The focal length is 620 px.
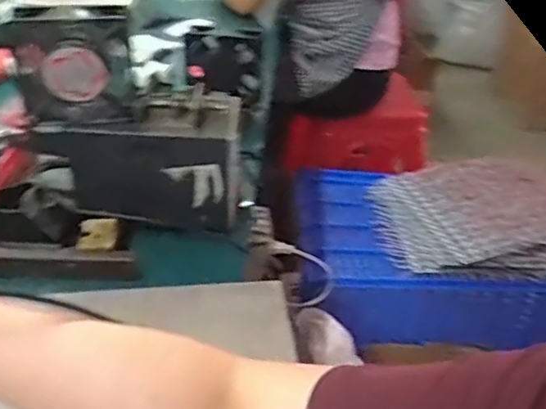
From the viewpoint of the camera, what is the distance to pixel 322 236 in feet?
4.306

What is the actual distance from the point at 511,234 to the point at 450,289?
0.580 feet

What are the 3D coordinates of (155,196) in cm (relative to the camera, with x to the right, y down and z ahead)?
(-13.9, -0.9, 74.2)

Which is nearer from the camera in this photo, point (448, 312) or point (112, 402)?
point (112, 402)

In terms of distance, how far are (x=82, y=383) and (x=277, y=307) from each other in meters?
0.306

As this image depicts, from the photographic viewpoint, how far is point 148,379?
389 mm

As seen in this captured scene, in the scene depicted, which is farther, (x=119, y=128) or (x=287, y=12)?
(x=287, y=12)

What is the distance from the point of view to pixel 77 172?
71.8 centimetres

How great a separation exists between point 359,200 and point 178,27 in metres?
0.550

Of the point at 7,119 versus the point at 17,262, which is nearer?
the point at 17,262

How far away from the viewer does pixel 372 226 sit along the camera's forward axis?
4.310 ft

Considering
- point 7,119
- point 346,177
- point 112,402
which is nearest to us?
point 112,402

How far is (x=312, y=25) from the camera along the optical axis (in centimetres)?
154.8

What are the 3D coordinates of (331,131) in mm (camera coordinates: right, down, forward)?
(159, -201, 1717)

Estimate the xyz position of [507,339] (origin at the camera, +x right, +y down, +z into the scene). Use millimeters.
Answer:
(468, 268, 1249)

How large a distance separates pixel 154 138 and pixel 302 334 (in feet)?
1.621

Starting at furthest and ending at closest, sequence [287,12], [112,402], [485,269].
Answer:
1. [287,12]
2. [485,269]
3. [112,402]

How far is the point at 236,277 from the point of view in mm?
772

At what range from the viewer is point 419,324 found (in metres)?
1.222

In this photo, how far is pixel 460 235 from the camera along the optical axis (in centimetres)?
123.5

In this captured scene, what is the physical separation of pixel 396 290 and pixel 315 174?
0.356 meters

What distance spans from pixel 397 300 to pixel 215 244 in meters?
0.544

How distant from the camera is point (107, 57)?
677mm
